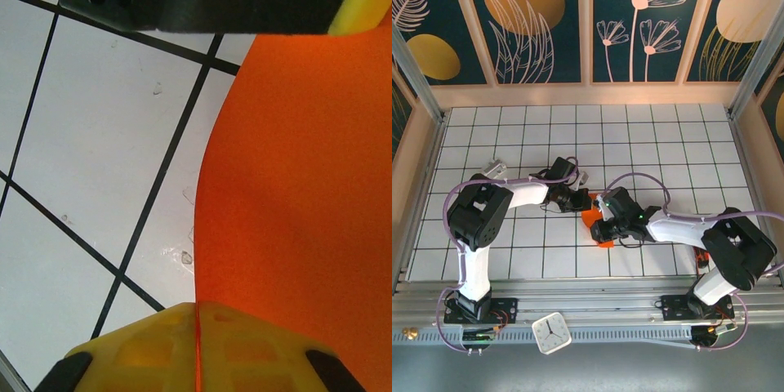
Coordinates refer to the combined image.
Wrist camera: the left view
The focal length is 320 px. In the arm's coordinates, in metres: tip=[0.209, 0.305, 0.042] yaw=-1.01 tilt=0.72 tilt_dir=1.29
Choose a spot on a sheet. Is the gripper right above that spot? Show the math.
Sheet: pixel (336, 205)
Where the gripper would land: (239, 293)
Gap right in the picture ~ 0.034 m
Gap up in the picture ~ 0.032 m
Picture right, in the arm's axes = (cos(yaw), sin(yaw)) = (cos(-1.01), sin(-1.01)) = (0.532, -0.847)
Picture up, in the arm's axes = (-sin(yaw), cos(yaw)) = (0.847, 0.532)
Move = gap right * picture right + gap up * picture up = 0.034 * (0.532, -0.847) + 0.032 * (0.847, 0.532) = (0.045, -0.012) m
Target = tip + move = (0.209, 0.305) + (0.045, -0.012) = (0.254, 0.293) m
Length of the move = sqrt(0.045**2 + (-0.012)**2) = 0.047 m
Lined up (within 0.02 m)? 0.047 >= 0.02, so no
